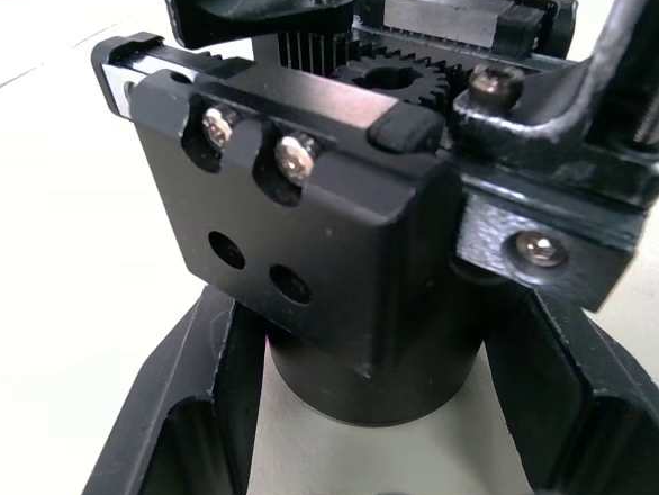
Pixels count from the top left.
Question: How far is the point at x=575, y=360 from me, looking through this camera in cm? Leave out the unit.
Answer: 6.0

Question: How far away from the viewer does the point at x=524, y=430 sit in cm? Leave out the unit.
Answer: 7.1

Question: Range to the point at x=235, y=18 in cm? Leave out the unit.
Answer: 6.4

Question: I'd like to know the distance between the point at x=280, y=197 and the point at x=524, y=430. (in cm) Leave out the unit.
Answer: 5.5

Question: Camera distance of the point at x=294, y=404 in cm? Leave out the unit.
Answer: 9.3

